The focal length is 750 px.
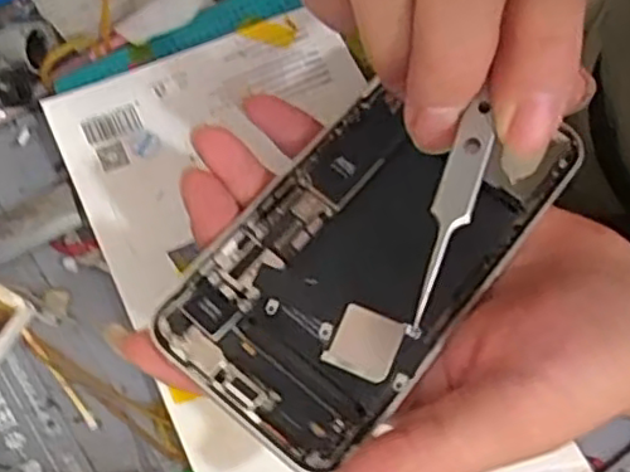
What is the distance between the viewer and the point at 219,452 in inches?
9.68

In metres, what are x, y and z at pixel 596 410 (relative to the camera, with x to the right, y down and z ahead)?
(0.076, 0.048, 0.207)

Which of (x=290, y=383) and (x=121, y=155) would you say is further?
(x=121, y=155)

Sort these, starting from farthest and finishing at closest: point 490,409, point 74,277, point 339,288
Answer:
point 74,277 > point 339,288 > point 490,409

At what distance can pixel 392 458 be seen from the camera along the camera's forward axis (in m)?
0.200

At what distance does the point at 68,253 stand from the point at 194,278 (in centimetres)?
7.7

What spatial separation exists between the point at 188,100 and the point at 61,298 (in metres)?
0.090

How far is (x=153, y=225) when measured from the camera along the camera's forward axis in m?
0.274

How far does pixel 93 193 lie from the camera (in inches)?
10.82

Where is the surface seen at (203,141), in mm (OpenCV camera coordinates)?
(-34, -29, 227)

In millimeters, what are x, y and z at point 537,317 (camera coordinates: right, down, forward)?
(62, 23, 213)

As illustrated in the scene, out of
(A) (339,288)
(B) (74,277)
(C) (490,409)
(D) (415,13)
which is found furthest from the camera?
(B) (74,277)

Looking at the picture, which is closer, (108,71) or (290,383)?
(290,383)

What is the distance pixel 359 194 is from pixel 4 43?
15.5cm

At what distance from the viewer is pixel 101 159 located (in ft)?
0.915

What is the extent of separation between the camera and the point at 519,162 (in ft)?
0.606

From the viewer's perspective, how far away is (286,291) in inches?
8.90

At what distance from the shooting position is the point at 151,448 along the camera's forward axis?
10.10 inches

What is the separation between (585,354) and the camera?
0.203 metres

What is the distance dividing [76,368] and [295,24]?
0.525ft

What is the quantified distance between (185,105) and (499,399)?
0.539ft

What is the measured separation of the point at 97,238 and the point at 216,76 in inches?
3.14

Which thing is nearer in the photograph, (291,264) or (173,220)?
(291,264)
